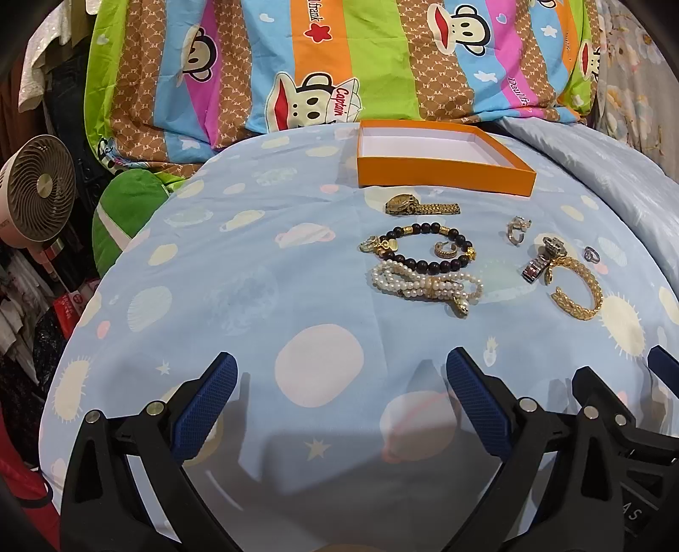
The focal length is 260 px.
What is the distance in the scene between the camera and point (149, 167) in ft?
1.530

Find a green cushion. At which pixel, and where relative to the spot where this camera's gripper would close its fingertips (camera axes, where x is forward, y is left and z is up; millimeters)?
[123,221], offset (297, 482, 156)

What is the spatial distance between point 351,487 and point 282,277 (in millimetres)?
136

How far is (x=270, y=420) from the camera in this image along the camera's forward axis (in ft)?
0.359

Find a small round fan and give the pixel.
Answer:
(36, 191)

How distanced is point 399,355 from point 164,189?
610 millimetres

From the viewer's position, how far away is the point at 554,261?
15.8cm

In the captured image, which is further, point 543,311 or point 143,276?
point 143,276

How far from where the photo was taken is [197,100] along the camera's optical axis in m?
0.498

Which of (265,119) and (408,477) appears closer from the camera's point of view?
(408,477)

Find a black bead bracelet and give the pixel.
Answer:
(425, 253)

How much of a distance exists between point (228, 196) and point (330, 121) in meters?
0.333

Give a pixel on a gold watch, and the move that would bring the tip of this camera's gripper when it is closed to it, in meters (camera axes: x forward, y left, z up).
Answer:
(420, 207), offset (0.093, -0.074, 0.097)

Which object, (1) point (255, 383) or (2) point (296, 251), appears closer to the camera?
(1) point (255, 383)

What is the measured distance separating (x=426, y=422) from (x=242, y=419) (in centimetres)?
8.9

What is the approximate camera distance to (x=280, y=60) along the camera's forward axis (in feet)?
1.409

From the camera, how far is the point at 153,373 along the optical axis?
128 mm

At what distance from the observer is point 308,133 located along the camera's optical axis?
426 mm

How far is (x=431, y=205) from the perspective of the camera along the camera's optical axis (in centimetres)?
22.4

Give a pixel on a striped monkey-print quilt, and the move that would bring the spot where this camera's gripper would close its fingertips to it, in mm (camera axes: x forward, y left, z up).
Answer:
(340,64), offset (331, -2, 526)

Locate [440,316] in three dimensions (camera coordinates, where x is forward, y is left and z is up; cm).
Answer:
(14.4, -5.9, -2.4)

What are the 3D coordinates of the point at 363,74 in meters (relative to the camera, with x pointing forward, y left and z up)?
(0.469, -0.056, 0.463)

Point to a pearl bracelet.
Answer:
(425, 289)
